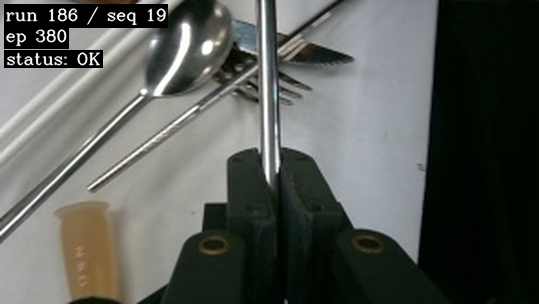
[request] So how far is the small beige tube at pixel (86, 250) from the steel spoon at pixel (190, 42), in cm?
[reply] 9.5
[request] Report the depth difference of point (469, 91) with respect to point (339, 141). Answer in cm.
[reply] 7.4
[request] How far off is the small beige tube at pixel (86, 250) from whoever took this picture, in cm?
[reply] 14.1
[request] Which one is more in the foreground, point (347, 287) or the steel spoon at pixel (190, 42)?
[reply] point (347, 287)
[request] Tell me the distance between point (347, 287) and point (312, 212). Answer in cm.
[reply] 1.7
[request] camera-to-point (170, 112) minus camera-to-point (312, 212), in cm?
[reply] 10.0
